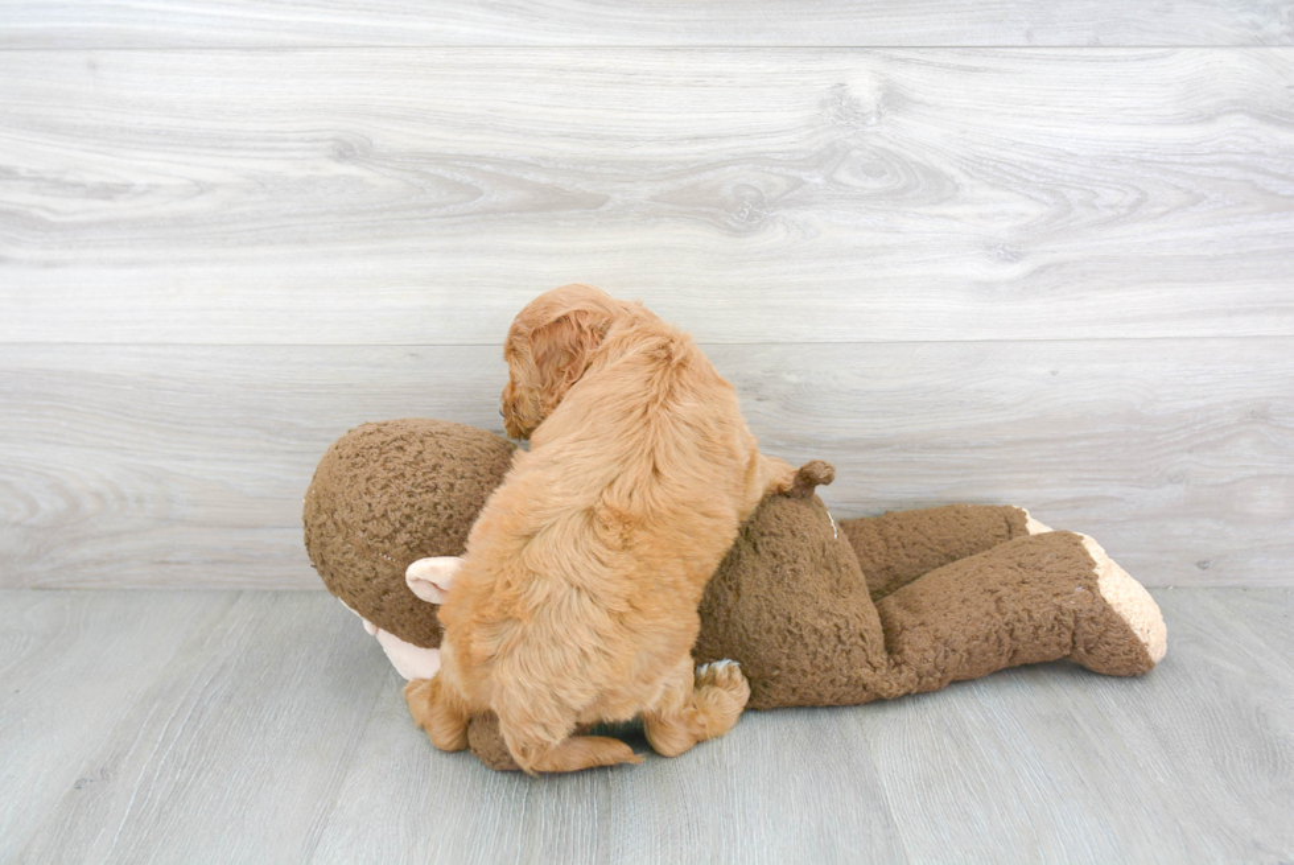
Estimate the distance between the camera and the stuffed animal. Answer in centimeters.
I'd say 71.6 cm.
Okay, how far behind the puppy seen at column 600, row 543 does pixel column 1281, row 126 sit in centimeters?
That's about 18.5 cm.
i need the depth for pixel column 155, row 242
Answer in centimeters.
It's 81.6 cm away.
